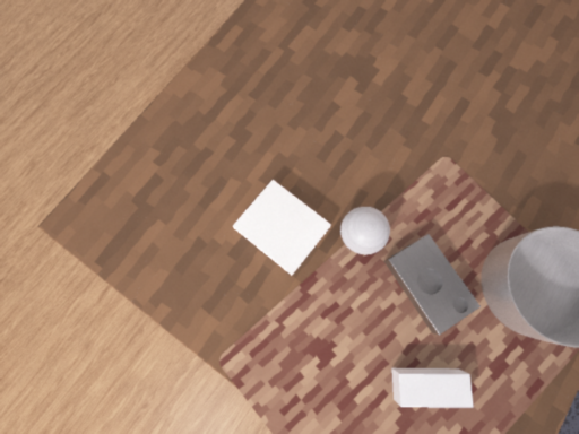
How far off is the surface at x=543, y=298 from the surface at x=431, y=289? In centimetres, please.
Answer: 16.3 centimetres
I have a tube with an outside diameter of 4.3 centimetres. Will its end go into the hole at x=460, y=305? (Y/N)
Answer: N
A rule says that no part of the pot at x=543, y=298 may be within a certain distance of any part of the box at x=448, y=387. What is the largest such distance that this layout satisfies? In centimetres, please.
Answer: 8.8 centimetres
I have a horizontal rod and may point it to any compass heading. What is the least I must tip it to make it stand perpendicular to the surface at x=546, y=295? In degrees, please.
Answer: 90 deg
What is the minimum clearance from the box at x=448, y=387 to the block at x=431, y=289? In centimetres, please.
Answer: 4.6 centimetres
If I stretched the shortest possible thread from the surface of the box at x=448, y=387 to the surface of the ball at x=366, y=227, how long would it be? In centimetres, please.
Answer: 15.4 centimetres
